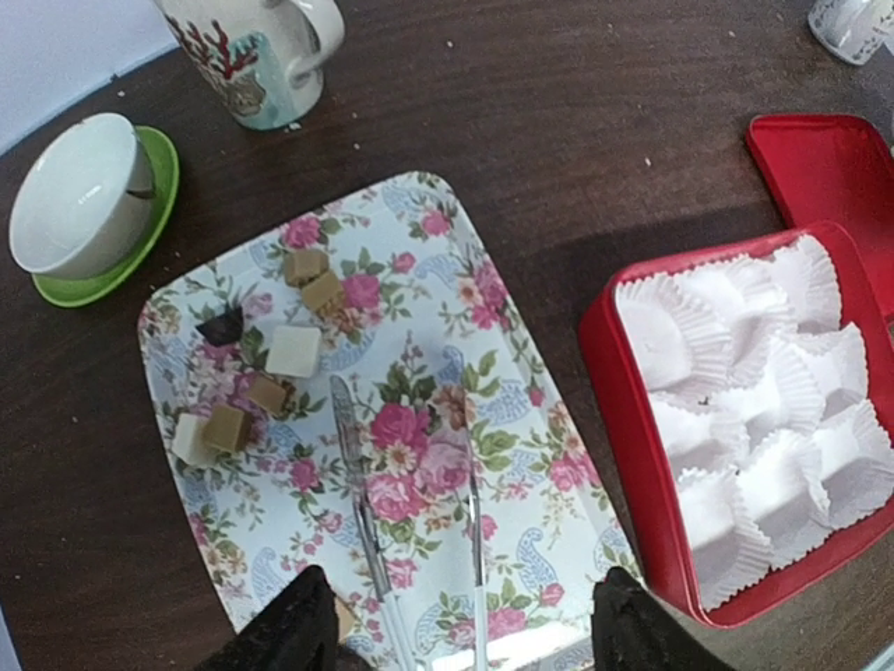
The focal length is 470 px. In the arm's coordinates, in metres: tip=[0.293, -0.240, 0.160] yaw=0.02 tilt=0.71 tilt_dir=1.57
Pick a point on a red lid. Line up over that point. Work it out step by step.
Red lid: pixel (827, 167)
Going straight down, the gripper lands at: (461, 529)
Offset right in the image: about 0.313 m
Offset up in the image: about 0.258 m
Image right, in the arm's axes = (cos(yaw), sin(yaw)) = (cos(0.02), sin(0.02)) = (1.000, 0.020)
Image up, in the arm's axes = (-sin(yaw), cos(yaw)) = (-0.020, 1.000)
Move = offset right * image right + offset up * image up = 0.313 * (1.000, 0.020) + 0.258 * (-0.020, 1.000) = (0.308, 0.264) m
Target = tip + move = (0.293, -0.240) + (0.308, 0.264) = (0.601, 0.024) m
Length of the move = sqrt(0.308^2 + 0.264^2) = 0.406 m
Lined up already (within 0.02 m)? 0.406 >= 0.02, so no
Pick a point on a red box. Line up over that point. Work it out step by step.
Red box: pixel (644, 467)
Going straight down, the gripper lands at: (461, 529)
Offset right in the image: about 0.088 m
Offset up in the image: about 0.029 m
Image right, in the arm's axes = (cos(yaw), sin(yaw)) = (cos(0.02), sin(0.02)) = (1.000, 0.020)
Image up, in the arm's axes = (-sin(yaw), cos(yaw)) = (-0.020, 1.000)
Move = offset right * image right + offset up * image up = 0.088 * (1.000, 0.020) + 0.029 * (-0.020, 1.000) = (0.087, 0.031) m
Target = tip + move = (0.293, -0.240) + (0.087, 0.031) = (0.380, -0.209) m
Length of the move = sqrt(0.087^2 + 0.031^2) = 0.092 m
Lined up already (within 0.02 m)? 0.092 >= 0.02, so no
